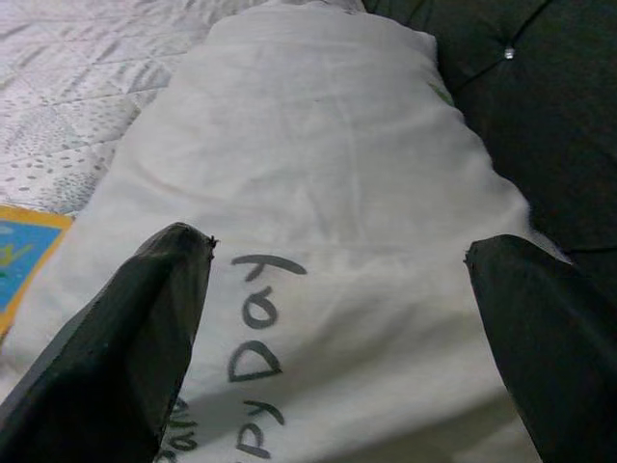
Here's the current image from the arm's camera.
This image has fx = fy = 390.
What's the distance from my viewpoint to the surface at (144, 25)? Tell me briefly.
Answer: The surface at (144, 25) is at a depth of 737 mm.
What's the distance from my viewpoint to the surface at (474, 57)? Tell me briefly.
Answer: The surface at (474, 57) is at a depth of 468 mm.
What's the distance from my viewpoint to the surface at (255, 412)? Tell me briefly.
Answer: The surface at (255, 412) is at a depth of 176 mm.
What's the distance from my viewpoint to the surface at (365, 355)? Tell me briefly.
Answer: The surface at (365, 355) is at a depth of 163 mm.
